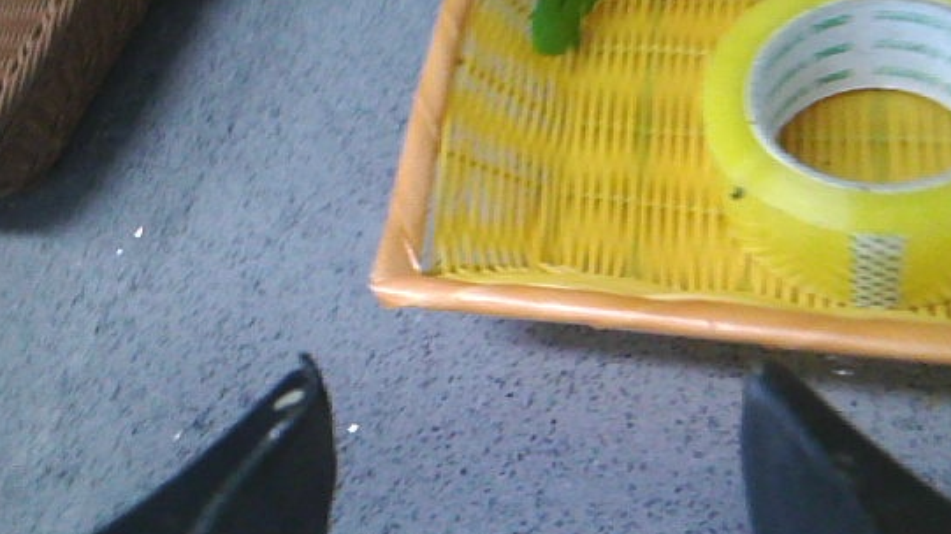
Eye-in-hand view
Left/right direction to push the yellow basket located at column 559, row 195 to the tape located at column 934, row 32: right.
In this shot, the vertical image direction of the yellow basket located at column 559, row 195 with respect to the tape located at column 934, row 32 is down.
